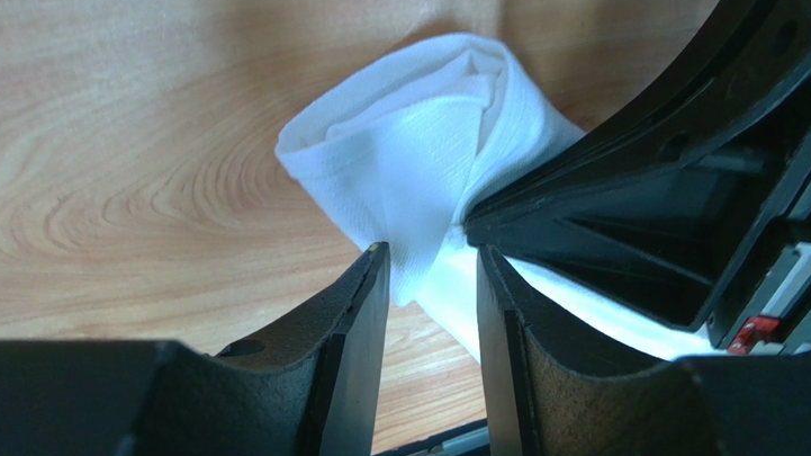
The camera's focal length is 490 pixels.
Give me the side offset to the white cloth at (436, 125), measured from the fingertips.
1 millimetre right.
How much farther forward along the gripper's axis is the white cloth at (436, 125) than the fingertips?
23 millimetres or so.
